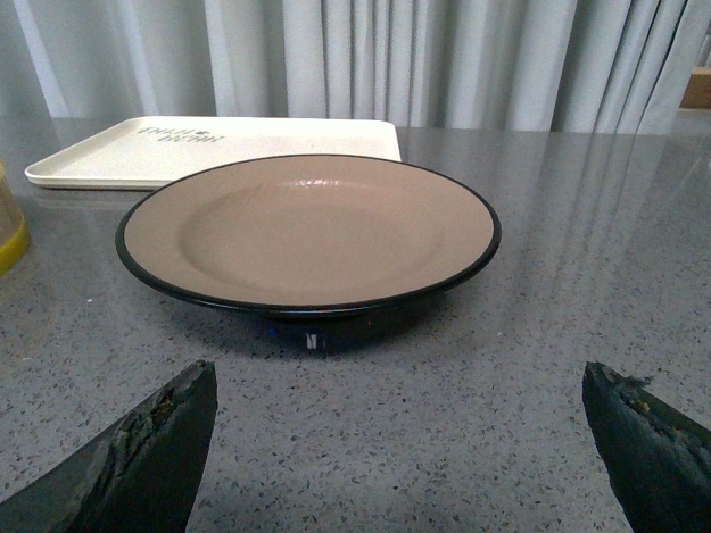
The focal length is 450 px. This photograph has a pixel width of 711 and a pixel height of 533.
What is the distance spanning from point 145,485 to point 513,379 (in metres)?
0.188

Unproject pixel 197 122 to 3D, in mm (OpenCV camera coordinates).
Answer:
(-232, -212, 664)

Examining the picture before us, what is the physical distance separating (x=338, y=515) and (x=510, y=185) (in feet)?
1.291

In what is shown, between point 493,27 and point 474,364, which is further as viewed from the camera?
point 493,27

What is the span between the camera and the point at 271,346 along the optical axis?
0.241m

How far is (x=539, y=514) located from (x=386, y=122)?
1.850 feet

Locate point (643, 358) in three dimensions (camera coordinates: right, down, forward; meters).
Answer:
(0.152, 0.049, 0.238)

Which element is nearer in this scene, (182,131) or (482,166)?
(482,166)

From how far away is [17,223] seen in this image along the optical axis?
0.325 m

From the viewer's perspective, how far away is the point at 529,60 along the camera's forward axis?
632mm

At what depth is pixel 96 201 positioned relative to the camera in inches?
16.55

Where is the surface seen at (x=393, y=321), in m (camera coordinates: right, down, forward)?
(0.022, 0.032, 0.262)

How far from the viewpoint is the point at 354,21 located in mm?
623

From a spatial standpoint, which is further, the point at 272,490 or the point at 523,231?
the point at 523,231

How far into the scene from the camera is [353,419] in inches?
7.82

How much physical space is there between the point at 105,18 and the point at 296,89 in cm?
29.9

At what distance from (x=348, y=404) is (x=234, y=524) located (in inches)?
2.72

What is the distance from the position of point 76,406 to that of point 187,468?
15.3 centimetres

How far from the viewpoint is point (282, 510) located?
6.37 inches

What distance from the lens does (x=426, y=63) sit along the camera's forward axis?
0.637 metres

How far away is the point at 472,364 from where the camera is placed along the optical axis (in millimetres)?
231

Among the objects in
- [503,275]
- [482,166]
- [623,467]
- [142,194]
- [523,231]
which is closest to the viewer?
[623,467]

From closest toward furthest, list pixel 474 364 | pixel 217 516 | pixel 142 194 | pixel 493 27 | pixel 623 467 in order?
1. pixel 623 467
2. pixel 217 516
3. pixel 474 364
4. pixel 142 194
5. pixel 493 27
